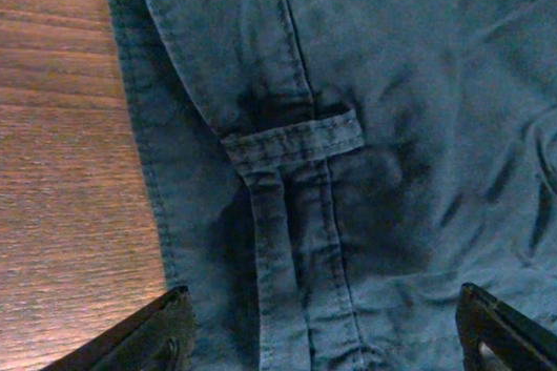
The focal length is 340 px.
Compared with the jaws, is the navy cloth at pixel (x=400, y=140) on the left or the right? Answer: Right.
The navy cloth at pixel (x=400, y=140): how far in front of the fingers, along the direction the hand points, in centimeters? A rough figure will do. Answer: 5cm.
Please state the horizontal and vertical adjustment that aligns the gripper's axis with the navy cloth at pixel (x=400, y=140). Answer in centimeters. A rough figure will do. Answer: Right: 3cm, then up: 3cm.
